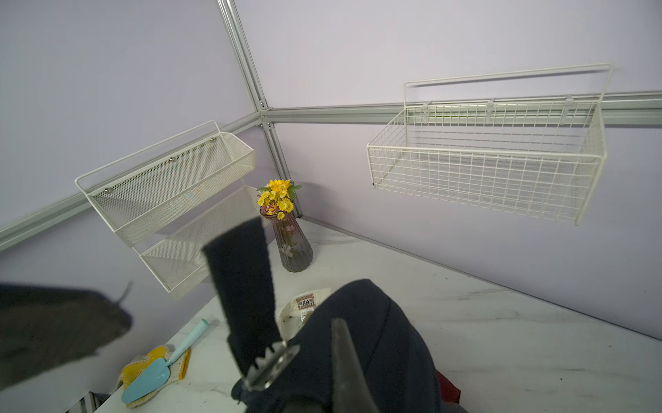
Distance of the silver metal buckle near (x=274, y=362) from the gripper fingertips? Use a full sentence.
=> Measured from the fingertips, the silver metal buckle near (x=274, y=362) is 26 millimetres away.
